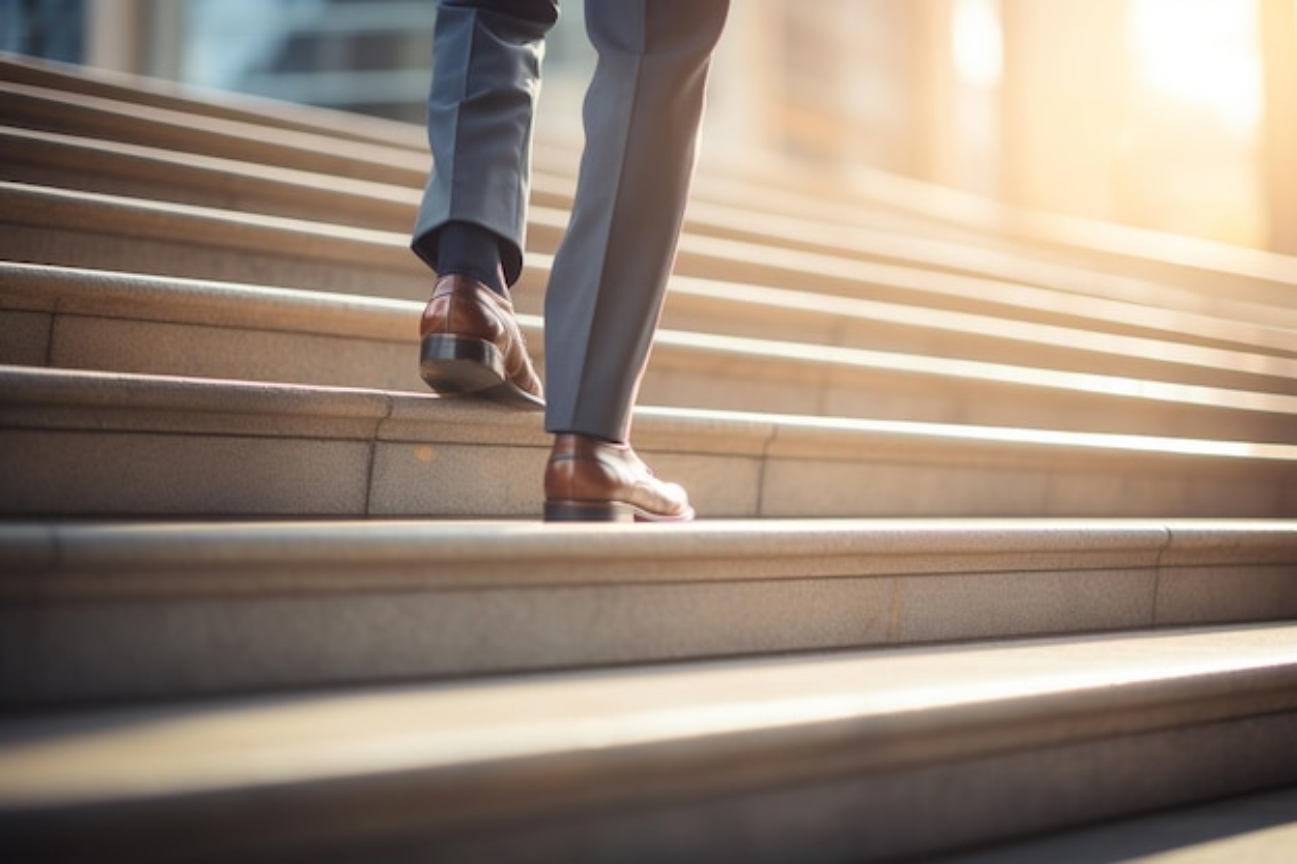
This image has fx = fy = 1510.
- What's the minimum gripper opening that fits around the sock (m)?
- 0.08 m.
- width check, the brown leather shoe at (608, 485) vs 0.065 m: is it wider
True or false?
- True.
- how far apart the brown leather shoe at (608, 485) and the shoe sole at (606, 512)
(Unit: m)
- 0.04 m.
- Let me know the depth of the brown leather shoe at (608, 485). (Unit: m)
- 2.10 m.
